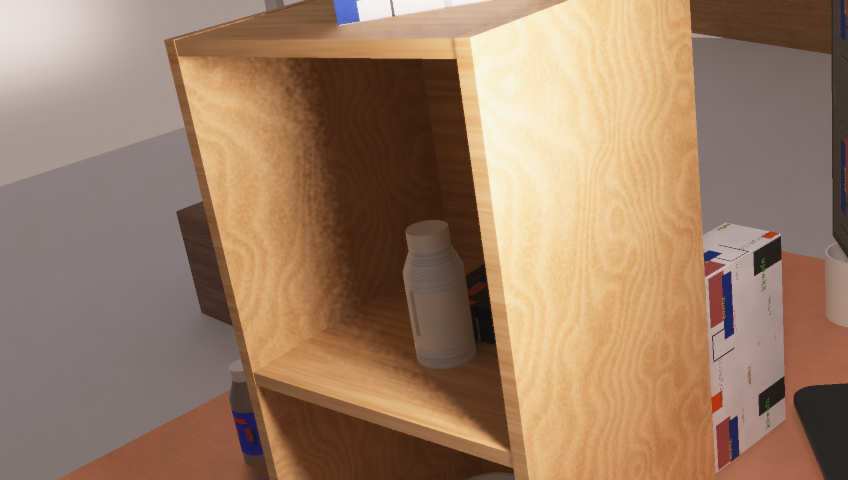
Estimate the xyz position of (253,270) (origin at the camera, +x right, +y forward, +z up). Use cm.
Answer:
(-12.5, 74.4, -2.2)

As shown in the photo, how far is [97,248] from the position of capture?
404.5cm

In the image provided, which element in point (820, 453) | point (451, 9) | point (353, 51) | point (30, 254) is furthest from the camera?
point (30, 254)

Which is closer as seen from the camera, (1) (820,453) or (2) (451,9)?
(2) (451,9)

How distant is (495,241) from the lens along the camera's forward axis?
0.55 meters

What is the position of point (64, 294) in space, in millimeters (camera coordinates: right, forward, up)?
(-1286, 3617, -195)

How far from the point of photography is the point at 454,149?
2.859 ft

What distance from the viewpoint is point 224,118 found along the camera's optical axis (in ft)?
2.32

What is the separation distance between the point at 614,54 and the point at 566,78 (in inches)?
2.17

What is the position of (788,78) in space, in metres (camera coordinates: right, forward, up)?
(1.760, 4.883, 0.780)

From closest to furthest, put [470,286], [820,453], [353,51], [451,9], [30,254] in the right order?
[353,51], [451,9], [470,286], [820,453], [30,254]

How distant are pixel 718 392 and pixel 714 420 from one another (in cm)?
2.8

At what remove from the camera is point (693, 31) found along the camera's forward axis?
20.336ft

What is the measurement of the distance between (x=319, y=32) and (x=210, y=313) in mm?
2705

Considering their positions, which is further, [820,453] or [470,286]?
[820,453]

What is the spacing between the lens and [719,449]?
3.211 ft

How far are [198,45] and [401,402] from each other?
0.887ft

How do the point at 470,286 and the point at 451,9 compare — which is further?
the point at 470,286

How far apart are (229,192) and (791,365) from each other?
0.72 m

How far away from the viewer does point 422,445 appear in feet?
3.03

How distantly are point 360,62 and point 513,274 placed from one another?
0.30 metres

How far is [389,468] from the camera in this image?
0.89 meters

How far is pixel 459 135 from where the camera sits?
33.93 inches
